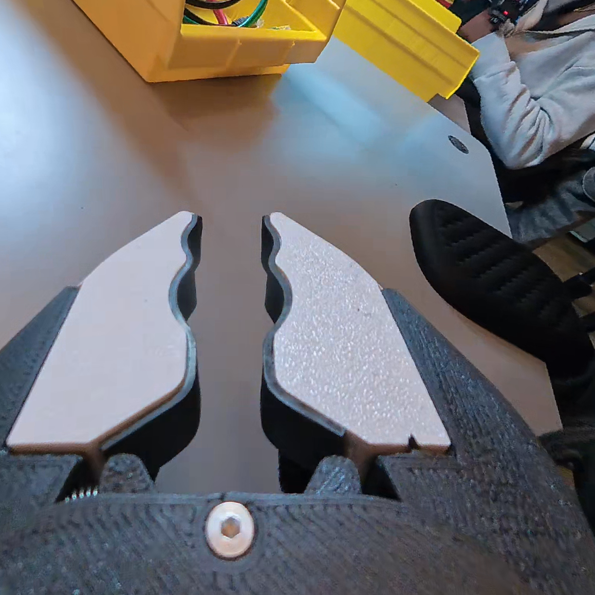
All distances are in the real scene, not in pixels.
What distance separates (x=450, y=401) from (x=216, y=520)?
4.4 cm

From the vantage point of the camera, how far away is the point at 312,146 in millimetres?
361

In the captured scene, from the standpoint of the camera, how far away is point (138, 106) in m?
0.257

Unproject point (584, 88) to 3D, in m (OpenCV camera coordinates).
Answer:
(0.511, -0.390, 0.805)

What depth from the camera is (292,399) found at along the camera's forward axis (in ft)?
0.241

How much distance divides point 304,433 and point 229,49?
0.976ft

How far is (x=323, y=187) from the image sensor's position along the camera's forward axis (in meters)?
0.334

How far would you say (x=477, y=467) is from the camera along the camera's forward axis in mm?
69

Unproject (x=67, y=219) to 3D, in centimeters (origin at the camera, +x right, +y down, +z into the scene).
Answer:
(-11.4, -3.9, 18.5)

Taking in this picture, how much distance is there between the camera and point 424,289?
33.5 cm

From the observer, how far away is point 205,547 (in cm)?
5.1

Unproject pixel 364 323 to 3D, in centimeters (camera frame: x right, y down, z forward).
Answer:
(1.2, 0.4, 9.0)

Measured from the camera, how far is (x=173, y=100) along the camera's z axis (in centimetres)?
28.2

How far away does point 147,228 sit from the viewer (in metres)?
0.211
